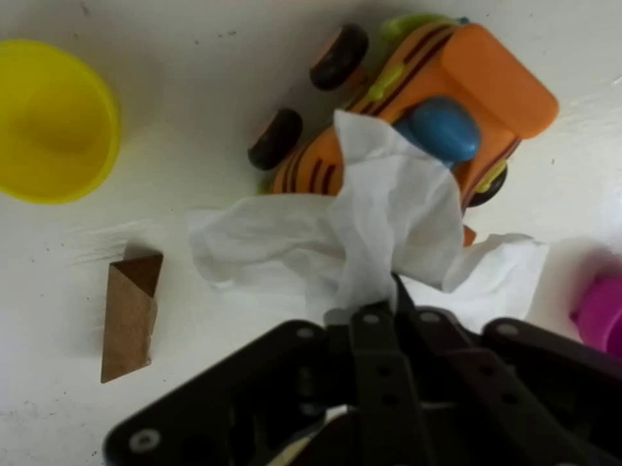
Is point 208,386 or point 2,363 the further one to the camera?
point 2,363

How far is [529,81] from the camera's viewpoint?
0.17 metres

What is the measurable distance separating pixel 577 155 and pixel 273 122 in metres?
0.16

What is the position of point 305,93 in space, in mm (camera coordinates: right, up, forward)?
(-3, 64, 218)

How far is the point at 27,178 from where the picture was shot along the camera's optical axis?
192mm

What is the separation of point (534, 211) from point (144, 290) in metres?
0.20

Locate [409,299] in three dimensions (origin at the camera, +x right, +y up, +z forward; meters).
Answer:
(0.029, -0.020, 0.142)

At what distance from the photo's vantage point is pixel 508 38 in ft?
0.73

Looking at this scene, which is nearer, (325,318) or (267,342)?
(267,342)

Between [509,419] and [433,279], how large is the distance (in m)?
0.07

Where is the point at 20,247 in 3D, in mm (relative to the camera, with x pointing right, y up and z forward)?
(-141, -7, 225)

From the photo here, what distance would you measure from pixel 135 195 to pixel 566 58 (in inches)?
8.42

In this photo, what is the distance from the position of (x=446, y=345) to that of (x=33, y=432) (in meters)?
0.26

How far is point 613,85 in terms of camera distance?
0.781 ft

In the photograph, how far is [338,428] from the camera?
0.297ft

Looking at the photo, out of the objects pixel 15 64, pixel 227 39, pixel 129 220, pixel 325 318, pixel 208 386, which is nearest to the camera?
pixel 208 386

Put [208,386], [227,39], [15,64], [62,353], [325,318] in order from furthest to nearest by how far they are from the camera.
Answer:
1. [62,353]
2. [227,39]
3. [15,64]
4. [325,318]
5. [208,386]

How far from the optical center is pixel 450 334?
121 mm

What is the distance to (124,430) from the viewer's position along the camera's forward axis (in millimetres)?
86

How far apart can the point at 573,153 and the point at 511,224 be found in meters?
0.05

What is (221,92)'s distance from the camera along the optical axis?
21.3 cm

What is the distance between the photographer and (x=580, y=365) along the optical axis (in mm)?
108
